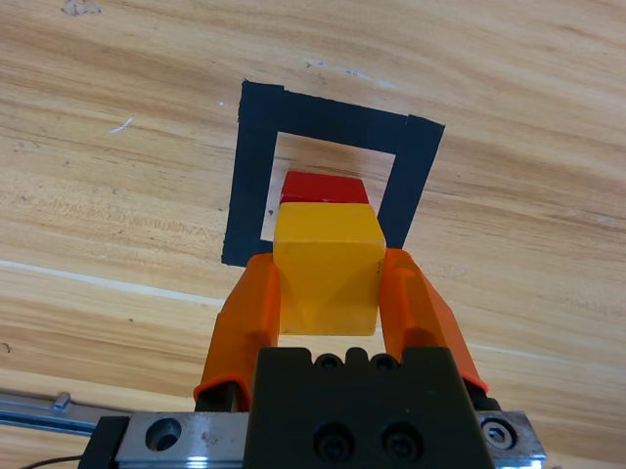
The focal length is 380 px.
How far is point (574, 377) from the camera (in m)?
0.27
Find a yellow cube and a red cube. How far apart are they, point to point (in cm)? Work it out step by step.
Yellow cube: at (328, 256), depth ≈ 13.3 cm
Red cube: at (325, 187), depth ≈ 18.6 cm
Offset in the image plane ≈ 3.2 cm
Depth offset = 18.6 − 13.3 = 5.3 cm
Straight-line distance = √(offset in the image plane² + depth offset²) = √(3.2² + 5.3²) = 6.2 cm
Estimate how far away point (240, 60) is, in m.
0.18
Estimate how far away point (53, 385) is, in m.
0.27
